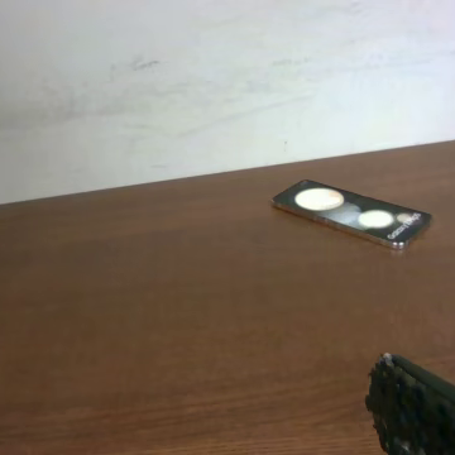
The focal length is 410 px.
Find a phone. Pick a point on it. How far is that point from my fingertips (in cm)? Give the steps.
Where the fingertips would meet: at (184, 373), depth ~ 9.5 cm
Phone: at (387, 223), depth ~ 42.9 cm
Ahead = object depth - fingertip depth = 42.9 - 9.5 = 33.4 cm
Right of the fingertips ~ 21.0 cm
Down from the fingertips ~ -3.9 cm
Total distance = sqrt(ahead**2 + right**2 + down**2) = sqrt(33.4**2 + 21.0**2 + (-3.9)**2) = 39.6 cm
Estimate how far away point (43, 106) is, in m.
0.571
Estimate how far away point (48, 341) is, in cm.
36.2
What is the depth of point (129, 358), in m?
0.331
